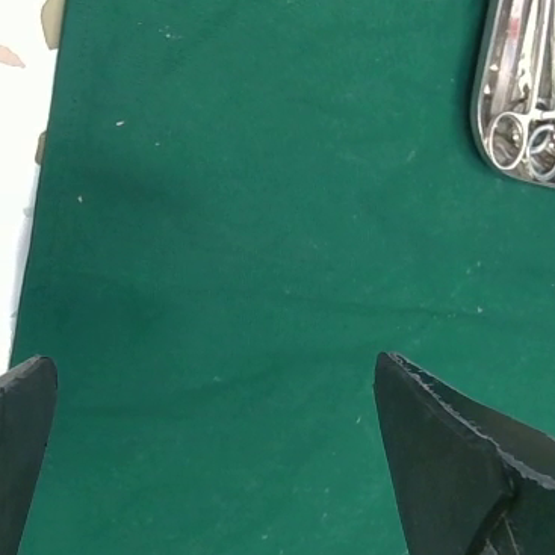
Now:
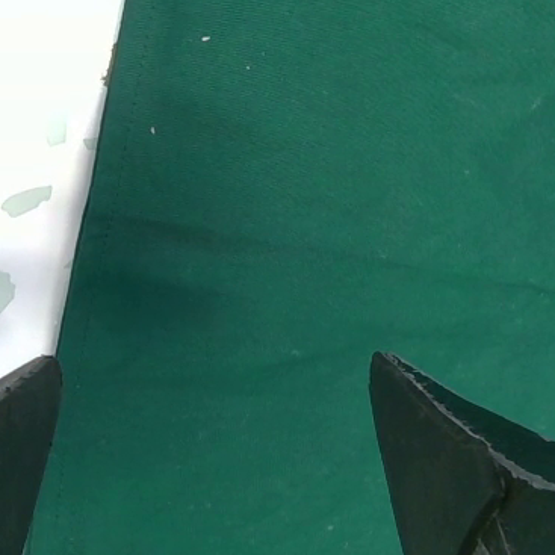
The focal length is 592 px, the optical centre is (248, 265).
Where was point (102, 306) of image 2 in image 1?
[44, 348]
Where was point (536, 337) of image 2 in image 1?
[434, 354]
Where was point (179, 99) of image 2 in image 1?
[100, 172]
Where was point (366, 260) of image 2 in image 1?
[274, 296]
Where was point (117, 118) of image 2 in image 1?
[49, 191]
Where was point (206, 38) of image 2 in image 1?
[120, 123]
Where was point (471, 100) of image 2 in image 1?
[352, 157]
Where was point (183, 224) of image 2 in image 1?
[111, 275]
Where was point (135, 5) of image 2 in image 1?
[59, 100]
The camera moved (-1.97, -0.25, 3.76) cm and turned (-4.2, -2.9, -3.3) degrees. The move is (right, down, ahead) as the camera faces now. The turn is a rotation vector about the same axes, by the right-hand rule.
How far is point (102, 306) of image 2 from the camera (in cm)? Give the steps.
Same point in image 1: (44, 348)
Lens distortion: small
Corrected for the turn = (44, 348) rotated by (4.2, 2.9, 3.3) degrees = (75, 292)
Parallax in x = 75 - 102 = -27 px
Pixels from centre = 75 - 248 = -173 px
Depth = (focal length * move right - pixels from centre * move ahead) / parallax = (592 * (-1.97) - (-173) * 3.76) / (-27) = (-1166.24 - (-650.48)) / (-27) = -515.76 / (-27) = 19.1 cm
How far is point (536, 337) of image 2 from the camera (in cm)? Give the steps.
Same point in image 1: (434, 354)
Lens distortion: small
Corrected for the turn = (434, 354) rotated by (4.2, 2.9, 3.3) degrees = (461, 323)
Parallax in x = 461 - 536 = -75 px
Pixels from centre = 461 - 248 = 213 px
Depth = (focal length * move right - pixels from centre * move ahead) / parallax = (592 * (-1.97) - 213 * 3.76) / (-75) = (-1166.24 - 800.88) / (-75) = -1967.12 / (-75) = 26.2 cm
